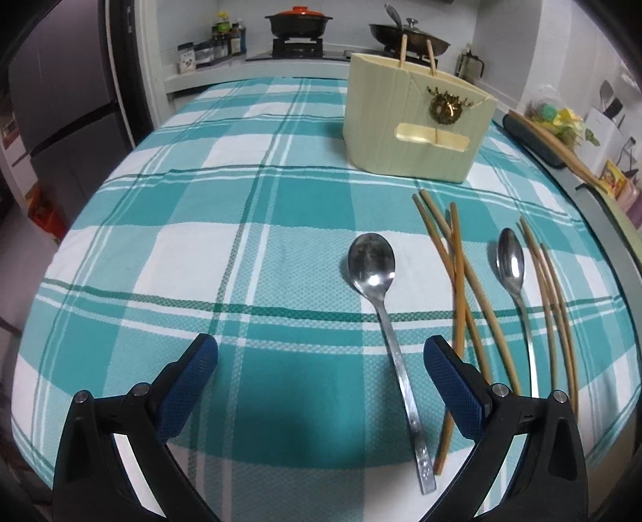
Q: Is point (189, 257) out past 9 cm from the camera? Answer in JSON.
A: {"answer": true}
Q: Which is more close to camera, point (335, 309) or point (466, 390)? Answer in JSON.
A: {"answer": "point (466, 390)"}
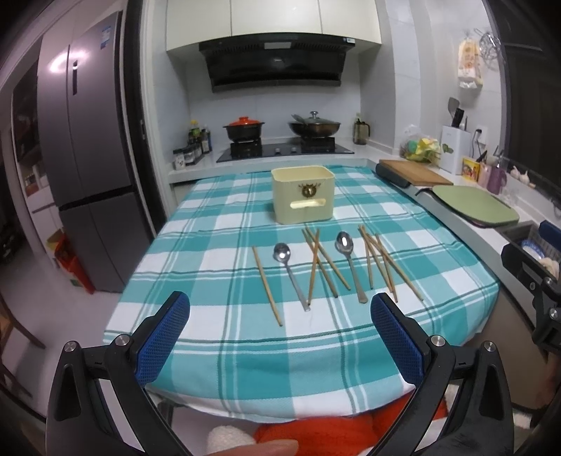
Q: Is point (332, 310) out past 20 cm from the camera? Answer in JSON.
A: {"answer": true}
Q: Which is more close to camera, point (183, 58) or point (164, 71)? Answer in JSON.
A: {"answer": "point (164, 71)"}
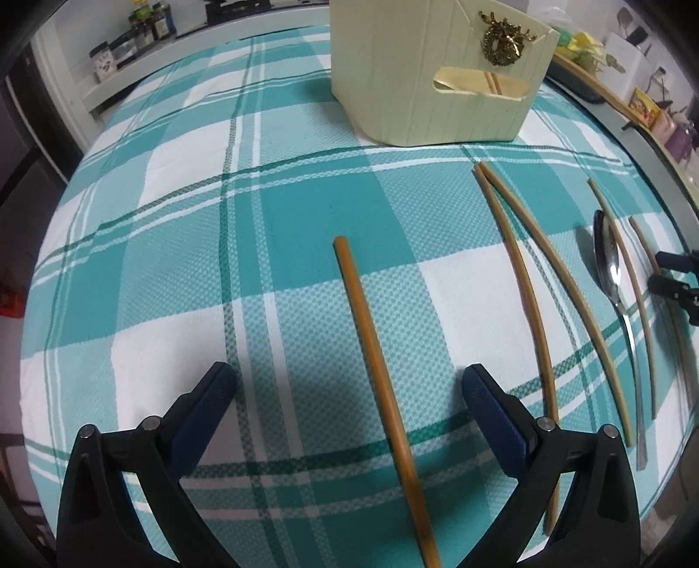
Q: Is point (392, 398) out past 20 cm from the camera? Answer in JSON.
A: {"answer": false}
Q: Which is more close to camera, point (309, 428) or point (292, 254)? Answer in JSON.
A: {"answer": "point (309, 428)"}
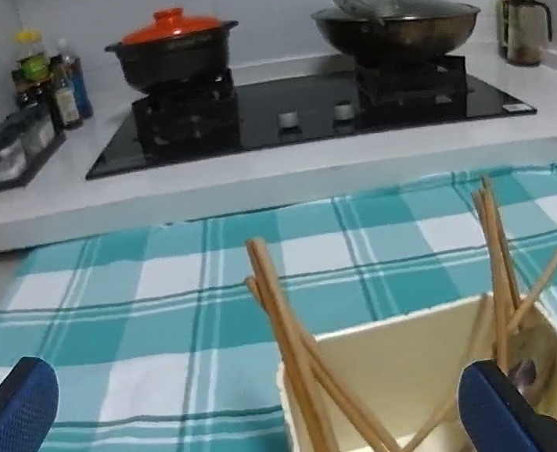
Q: Is point (514, 192) out past 100 cm from the camera? Answer in JSON.
A: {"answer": false}
Q: Which is more close to camera, point (439, 257) or point (238, 73)? Answer in JSON.
A: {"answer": "point (439, 257)"}
